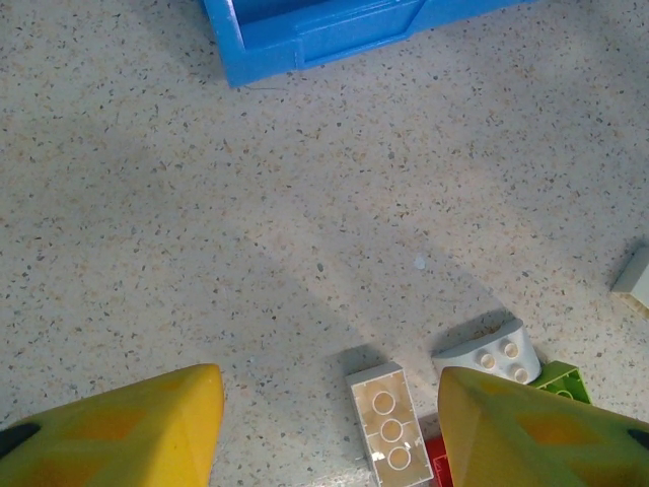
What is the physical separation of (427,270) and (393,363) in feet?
0.204

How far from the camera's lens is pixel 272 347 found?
23.7cm

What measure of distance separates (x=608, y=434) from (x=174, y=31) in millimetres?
281

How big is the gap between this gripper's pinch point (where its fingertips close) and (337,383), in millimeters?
156

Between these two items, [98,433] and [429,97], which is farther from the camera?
[429,97]

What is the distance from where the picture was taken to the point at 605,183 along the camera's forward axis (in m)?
0.272

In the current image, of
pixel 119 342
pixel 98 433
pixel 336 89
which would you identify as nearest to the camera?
pixel 98 433

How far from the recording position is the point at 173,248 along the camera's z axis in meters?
0.235

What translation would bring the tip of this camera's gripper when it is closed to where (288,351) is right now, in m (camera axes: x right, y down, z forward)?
(-0.023, 0.031, 0.145)

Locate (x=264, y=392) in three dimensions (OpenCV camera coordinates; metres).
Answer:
(-0.036, 0.089, 0.234)

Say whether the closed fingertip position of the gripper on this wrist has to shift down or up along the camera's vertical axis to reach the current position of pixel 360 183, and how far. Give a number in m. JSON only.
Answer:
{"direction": "up", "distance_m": 0.072}

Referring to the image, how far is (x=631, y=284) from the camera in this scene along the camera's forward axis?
10.01 inches

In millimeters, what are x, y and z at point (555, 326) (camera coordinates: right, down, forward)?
(153, 55, 259)

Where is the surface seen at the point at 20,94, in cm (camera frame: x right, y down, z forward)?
(-17.9, -8.7, 23.1)

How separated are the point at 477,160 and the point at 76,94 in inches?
10.01

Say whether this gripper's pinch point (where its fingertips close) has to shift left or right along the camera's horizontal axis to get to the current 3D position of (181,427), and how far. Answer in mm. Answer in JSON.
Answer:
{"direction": "left", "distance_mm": 27}

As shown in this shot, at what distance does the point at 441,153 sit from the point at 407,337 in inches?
4.76

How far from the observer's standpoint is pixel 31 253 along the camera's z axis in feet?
0.739

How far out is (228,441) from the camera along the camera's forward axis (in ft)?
0.754

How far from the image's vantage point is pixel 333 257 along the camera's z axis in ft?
0.806

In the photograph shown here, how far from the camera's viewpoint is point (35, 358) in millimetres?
221

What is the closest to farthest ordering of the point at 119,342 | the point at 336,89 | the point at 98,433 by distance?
the point at 98,433 → the point at 119,342 → the point at 336,89

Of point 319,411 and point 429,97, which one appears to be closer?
point 319,411

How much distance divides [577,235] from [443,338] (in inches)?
4.63

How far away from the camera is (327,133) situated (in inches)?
9.89

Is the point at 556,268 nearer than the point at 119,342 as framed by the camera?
No

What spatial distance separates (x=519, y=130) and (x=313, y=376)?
21.2 cm
